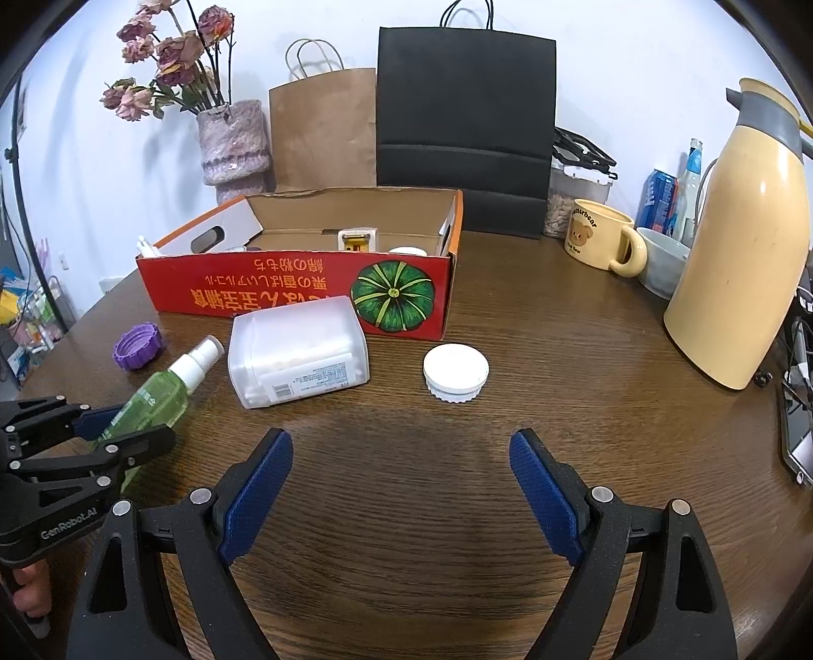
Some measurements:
**Question:** If the image were rotated 180 degrees, which side of the round white lid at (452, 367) would the bear mug be on, left or right?
[a] right [b] left
**Answer:** [b] left

**Question:** With only the camera's flash as light, would the round white lid receive less flash light than the bear mug?
[a] no [b] yes
**Answer:** [a] no

**Question:** In the picture, is moving to the bear mug from the centre a move away from or towards the right edge?
[a] towards [b] away from
**Answer:** [a] towards

**Question:** Which would a lidar pulse from the camera bounce back from sooner: the round white lid or the bear mug?
[a] the bear mug [b] the round white lid
**Answer:** [b] the round white lid

**Question:** Suppose the gripper picks items starting from the bottom of the frame and working up. Which of the bear mug or the round white lid does it pick first?
[a] the round white lid [b] the bear mug
**Answer:** [a] the round white lid

